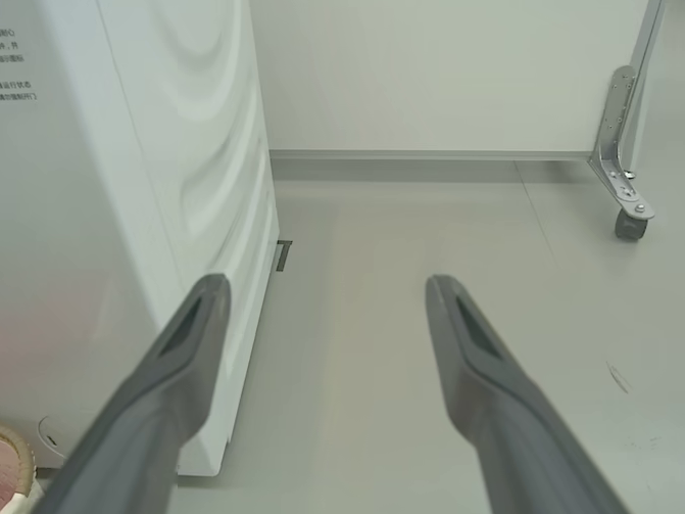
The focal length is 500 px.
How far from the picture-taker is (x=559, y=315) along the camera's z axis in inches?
28.65

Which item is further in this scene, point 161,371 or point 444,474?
point 444,474

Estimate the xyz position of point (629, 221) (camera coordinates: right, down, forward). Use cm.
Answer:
(45.7, -5.8, 83.3)

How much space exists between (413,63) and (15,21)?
0.704 metres

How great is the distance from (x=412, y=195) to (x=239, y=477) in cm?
66.2

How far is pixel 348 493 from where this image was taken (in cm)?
52.1

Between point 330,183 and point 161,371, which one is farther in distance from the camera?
point 330,183

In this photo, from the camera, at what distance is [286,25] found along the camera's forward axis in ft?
2.706

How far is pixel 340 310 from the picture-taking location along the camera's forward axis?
755 mm

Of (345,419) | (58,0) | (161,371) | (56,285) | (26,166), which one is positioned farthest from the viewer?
(345,419)

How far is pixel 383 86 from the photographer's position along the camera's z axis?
0.877 meters

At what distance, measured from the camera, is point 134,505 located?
6.0cm

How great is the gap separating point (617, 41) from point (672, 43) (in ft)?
4.005

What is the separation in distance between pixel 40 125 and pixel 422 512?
0.476m

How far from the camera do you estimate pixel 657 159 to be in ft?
3.588

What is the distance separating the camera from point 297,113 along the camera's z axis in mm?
910

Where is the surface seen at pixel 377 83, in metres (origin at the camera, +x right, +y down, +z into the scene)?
(0.056, -0.297, 0.875)

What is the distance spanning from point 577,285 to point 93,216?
69.7 centimetres

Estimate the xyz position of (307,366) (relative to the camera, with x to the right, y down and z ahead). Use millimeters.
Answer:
(-48, 145, 667)

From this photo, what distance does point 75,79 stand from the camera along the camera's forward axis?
0.863 feet

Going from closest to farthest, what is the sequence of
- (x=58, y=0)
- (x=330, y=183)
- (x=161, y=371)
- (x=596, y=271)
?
(x=161, y=371) → (x=58, y=0) → (x=596, y=271) → (x=330, y=183)

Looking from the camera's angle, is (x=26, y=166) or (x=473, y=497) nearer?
(x=26, y=166)

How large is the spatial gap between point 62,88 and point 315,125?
687 mm
